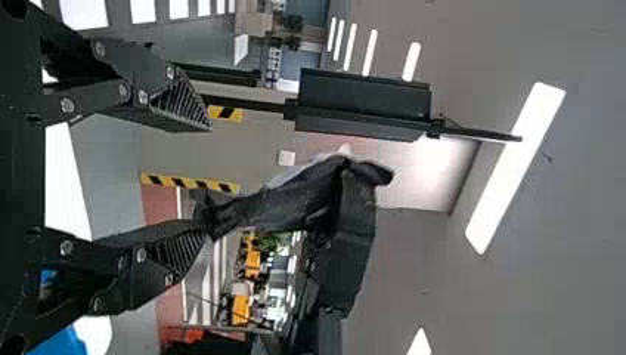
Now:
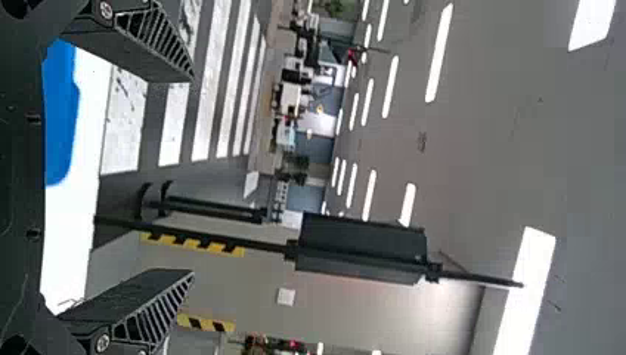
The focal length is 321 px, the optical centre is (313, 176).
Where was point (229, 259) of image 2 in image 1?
[228, 124]
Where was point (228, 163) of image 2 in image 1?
[212, 23]
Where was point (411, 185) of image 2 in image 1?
[415, 44]
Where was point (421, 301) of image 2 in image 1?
[416, 159]
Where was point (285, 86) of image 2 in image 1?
out of view
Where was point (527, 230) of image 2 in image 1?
[537, 85]
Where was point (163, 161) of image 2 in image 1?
[137, 19]
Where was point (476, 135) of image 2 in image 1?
out of view
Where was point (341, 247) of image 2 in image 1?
[342, 105]
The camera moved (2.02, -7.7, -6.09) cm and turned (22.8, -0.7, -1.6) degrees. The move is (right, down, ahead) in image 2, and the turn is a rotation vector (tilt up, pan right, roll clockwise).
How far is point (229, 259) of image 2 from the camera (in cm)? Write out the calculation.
In image 1: (228, 124)
Lens distortion: small
Without the rotation = (228, 124) rotated by (-22.8, 0.7, 1.6) degrees = (231, 251)
Shift in y = 251 − 259 = -8 px, too small to triangulate
Estimated depth ≈ 242.6 cm
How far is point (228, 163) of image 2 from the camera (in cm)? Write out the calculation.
In image 1: (212, 23)
Lens distortion: small
Without the rotation = (212, 23) rotated by (-22.8, 0.7, 1.6) degrees = (228, 159)
Shift in y = 159 − 163 = -4 px, too small to triangulate
Estimated depth ≈ 490.9 cm
